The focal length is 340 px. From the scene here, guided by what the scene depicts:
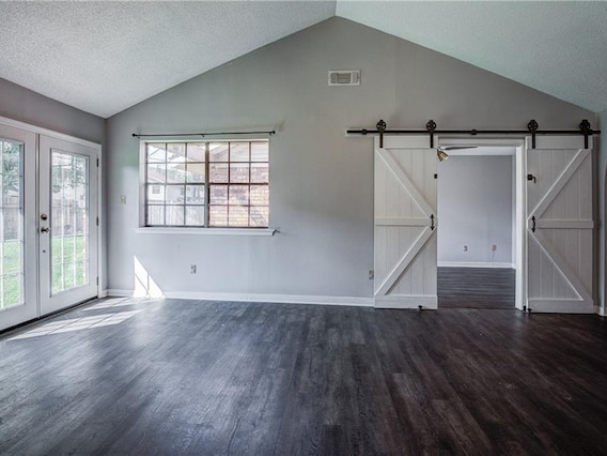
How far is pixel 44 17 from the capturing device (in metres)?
2.80

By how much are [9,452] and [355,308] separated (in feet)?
11.3

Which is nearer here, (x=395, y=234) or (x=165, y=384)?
(x=165, y=384)

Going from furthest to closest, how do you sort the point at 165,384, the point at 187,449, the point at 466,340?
1. the point at 466,340
2. the point at 165,384
3. the point at 187,449

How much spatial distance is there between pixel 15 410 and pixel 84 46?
10.4 ft

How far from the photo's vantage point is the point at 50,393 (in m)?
2.25

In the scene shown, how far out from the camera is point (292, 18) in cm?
414

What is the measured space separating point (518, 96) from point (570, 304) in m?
2.70

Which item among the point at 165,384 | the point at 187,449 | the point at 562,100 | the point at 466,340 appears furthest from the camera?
the point at 562,100

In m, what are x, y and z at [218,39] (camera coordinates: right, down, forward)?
(-1.02, -2.26, 4.01)

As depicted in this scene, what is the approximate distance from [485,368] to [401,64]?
3651 mm

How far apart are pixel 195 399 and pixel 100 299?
3.26 meters

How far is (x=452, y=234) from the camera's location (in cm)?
793

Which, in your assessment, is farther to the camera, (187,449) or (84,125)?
(84,125)

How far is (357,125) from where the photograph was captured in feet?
14.6

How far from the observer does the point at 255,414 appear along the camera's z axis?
202cm

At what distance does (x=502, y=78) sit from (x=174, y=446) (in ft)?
16.7

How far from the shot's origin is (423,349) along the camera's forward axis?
307 cm

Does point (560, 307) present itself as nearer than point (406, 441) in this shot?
No

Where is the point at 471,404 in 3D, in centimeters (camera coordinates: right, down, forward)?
(108, 113, 217)

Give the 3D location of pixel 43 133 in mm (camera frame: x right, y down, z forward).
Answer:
(-2906, -1056, 3706)

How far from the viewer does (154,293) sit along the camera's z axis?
4.78m

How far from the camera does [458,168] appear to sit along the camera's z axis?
7.90m
